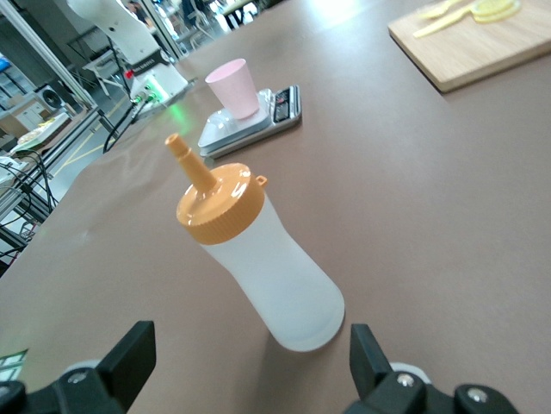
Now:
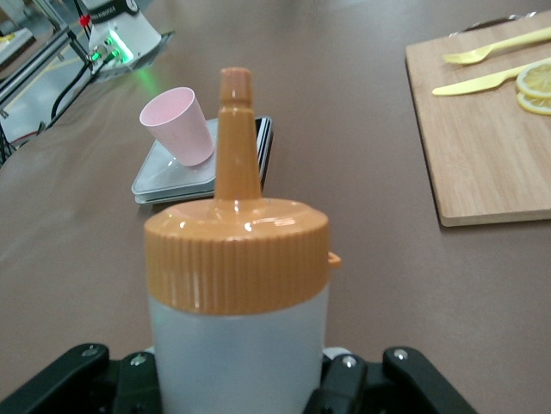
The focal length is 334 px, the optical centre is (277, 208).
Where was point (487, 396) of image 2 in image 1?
[498, 147]
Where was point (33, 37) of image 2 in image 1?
[69, 118]
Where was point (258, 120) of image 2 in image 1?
[287, 89]
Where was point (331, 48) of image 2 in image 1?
[331, 46]
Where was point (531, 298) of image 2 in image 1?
[514, 100]
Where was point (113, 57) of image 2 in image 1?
[151, 98]
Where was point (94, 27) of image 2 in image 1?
[135, 78]
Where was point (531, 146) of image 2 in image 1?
[491, 35]
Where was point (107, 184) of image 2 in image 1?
[169, 163]
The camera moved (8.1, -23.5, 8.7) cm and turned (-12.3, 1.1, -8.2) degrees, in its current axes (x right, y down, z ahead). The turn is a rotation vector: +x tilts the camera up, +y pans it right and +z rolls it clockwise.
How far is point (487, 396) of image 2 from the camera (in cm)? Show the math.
Match in image 1: (498, 147)
Lens distortion: small
Without the rotation = (498, 147) rotated by (12.3, -1.1, 8.2) degrees = (512, 104)
Shift in y = 104 - 396 = -292 px
Pixels from centre = 104 - 208 = -104 px
Depth = (focal length × move down - pixels from centre × move ahead) / shift = (334 × (-23.5) - (-104) × 8.7) / (-292) = (-7849 - (-904.8)) / (-292) = -6944.2 / (-292) = 23.8 cm
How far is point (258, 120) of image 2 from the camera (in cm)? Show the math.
Match in image 1: (287, 89)
Lens distortion: small
Without the rotation = (287, 89) rotated by (12.3, -1.1, 8.2) degrees = (306, 3)
Shift in y = 3 - 120 = -117 px
Pixels from centre = 3 - 208 = -205 px
Depth = (focal length × move down - pixels from centre × move ahead) / shift = (334 × (-23.5) - (-205) × 8.7) / (-117) = (-7849 - (-1783.5)) / (-117) = -6065.5 / (-117) = 51.8 cm
